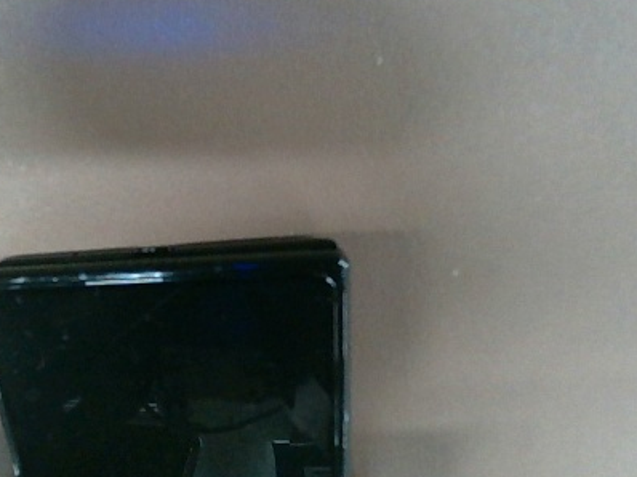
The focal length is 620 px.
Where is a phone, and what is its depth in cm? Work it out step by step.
Position in the image: (170, 380)
Endpoints: (13, 454), (346, 452)
Size in pixels = sqrt((346 - 13)^2 + (454 - 452)^2) = 333 px
Actual size: about 6.8 cm
Distance = focal length * actual size / size in pixels = 620 * 6.8 / 333 = 12.7 cm
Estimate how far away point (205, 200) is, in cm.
11.6
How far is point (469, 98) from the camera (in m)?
0.109
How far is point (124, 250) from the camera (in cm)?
11.8
